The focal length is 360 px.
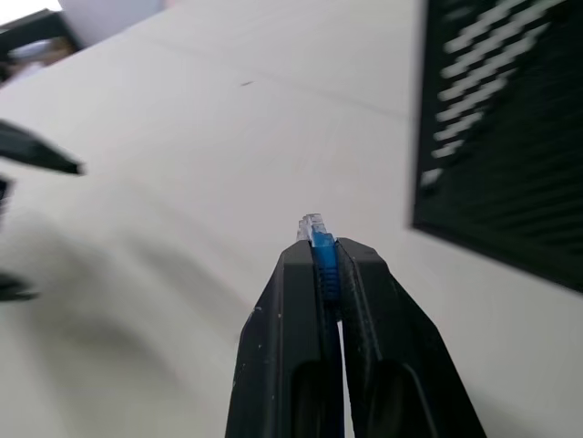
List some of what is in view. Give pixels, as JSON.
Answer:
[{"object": "cable", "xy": [320, 244]}]

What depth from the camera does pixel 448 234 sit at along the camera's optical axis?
21.7 centimetres

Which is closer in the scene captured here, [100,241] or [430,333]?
[430,333]

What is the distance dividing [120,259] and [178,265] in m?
0.049

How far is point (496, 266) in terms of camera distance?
198mm

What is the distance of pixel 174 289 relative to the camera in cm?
23.5

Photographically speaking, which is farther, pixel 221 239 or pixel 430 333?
pixel 221 239

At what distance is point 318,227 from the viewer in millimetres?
108

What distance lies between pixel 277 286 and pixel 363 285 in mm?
17

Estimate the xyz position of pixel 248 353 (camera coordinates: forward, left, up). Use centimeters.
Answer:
(6.3, 0.7, -2.4)

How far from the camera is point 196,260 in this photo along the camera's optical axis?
247 millimetres

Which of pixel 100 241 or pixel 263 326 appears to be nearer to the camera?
pixel 263 326

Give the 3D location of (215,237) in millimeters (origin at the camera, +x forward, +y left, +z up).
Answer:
(256, 51, -13)

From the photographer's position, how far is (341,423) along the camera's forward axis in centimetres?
7.0

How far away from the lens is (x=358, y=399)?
0.217ft

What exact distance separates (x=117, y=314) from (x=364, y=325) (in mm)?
213

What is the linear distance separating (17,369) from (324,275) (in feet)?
0.773

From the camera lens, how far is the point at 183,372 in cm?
19.5
